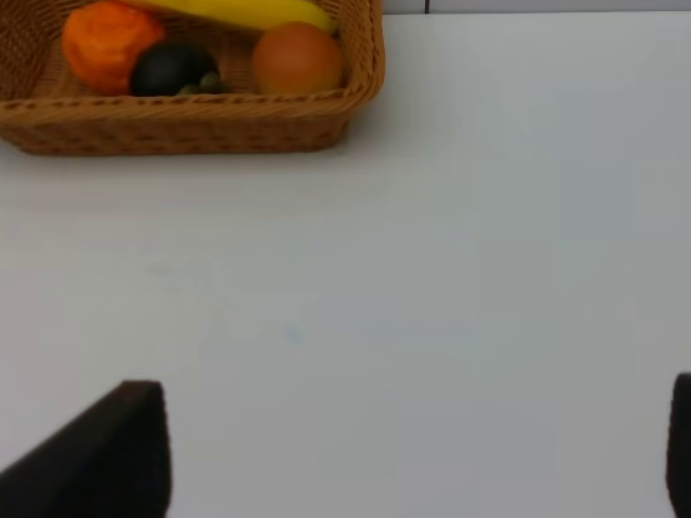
Which side of the fingers is the tan basket near (187, 127) on, and how far over? (in m) No need to be exact. Answer in a sentence.

The left/right gap between the gripper fingers and the tan basket near (187, 127) measures 0.14 m left.

